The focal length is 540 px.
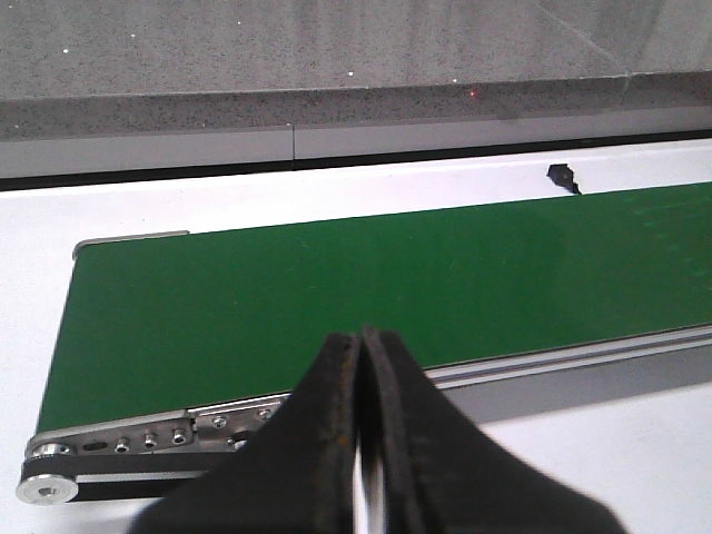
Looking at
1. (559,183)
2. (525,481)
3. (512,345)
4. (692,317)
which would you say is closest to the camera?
(525,481)

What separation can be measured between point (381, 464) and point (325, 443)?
0.057 feet

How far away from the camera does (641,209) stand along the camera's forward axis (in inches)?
17.71

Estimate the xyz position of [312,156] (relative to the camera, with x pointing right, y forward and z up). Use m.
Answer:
(-0.050, 0.607, 0.096)

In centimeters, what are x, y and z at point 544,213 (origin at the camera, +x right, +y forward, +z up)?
(15.4, 44.9, 2.4)

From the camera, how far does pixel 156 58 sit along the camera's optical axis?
57.5 cm

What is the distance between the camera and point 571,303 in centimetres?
37.2

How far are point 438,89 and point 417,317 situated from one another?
0.309 m

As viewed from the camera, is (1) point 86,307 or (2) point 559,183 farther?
(2) point 559,183

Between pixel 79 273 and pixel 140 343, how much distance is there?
8.0 cm

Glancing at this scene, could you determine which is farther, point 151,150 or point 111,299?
point 151,150

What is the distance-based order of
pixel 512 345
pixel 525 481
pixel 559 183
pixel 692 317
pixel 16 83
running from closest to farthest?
1. pixel 525 481
2. pixel 512 345
3. pixel 692 317
4. pixel 16 83
5. pixel 559 183

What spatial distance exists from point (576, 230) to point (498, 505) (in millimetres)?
407

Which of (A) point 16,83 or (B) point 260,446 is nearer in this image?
(B) point 260,446

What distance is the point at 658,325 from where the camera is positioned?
360 mm

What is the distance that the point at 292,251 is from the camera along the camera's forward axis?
1.307 ft

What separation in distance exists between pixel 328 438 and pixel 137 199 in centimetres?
52.6

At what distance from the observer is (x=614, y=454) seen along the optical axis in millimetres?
359

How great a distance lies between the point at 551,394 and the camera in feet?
1.271

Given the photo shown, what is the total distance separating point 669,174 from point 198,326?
0.546 m

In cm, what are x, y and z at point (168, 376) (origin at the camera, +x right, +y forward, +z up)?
(-10.7, 31.3, -7.7)

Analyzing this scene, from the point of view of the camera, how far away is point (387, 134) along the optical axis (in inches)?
24.09

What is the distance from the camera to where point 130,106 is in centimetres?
52.0
